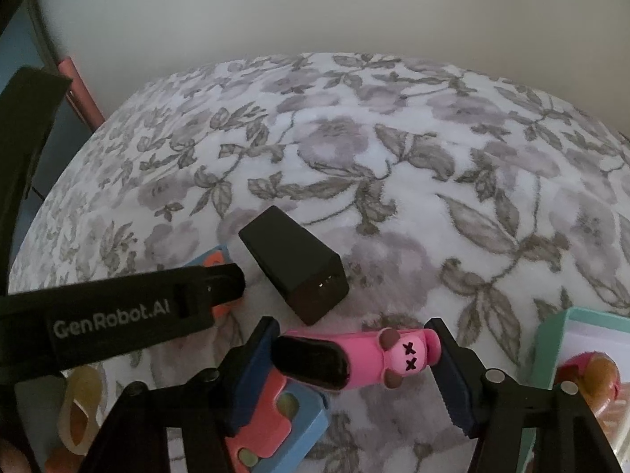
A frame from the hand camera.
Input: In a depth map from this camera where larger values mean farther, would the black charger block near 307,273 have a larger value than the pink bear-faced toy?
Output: Yes
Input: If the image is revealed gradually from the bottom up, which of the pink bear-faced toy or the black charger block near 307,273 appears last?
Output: The black charger block
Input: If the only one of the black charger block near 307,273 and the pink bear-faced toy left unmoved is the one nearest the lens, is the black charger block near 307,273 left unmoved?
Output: No
